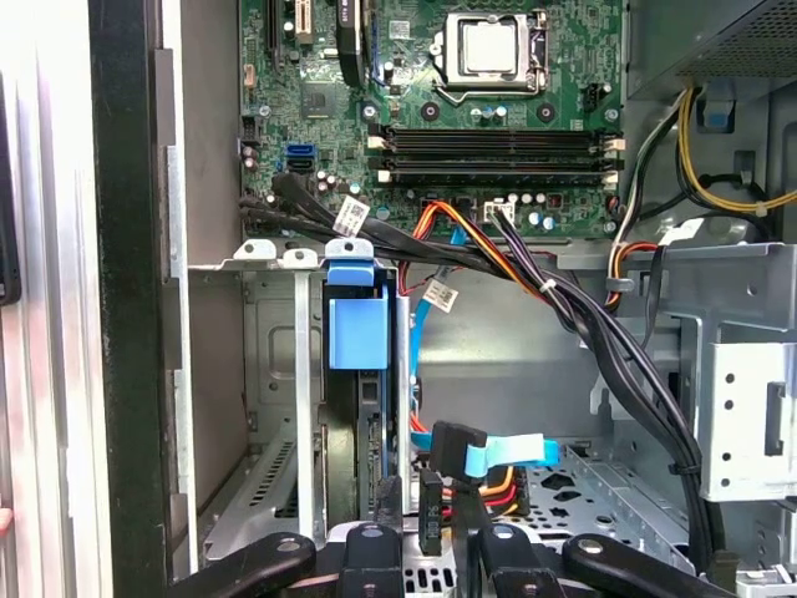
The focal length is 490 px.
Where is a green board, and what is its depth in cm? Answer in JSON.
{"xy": [585, 28], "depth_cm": 31.6}
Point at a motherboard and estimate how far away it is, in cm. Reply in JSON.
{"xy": [480, 106], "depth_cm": 31.6}
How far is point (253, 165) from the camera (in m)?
0.309
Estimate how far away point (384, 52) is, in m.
0.312
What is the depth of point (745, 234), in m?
0.299
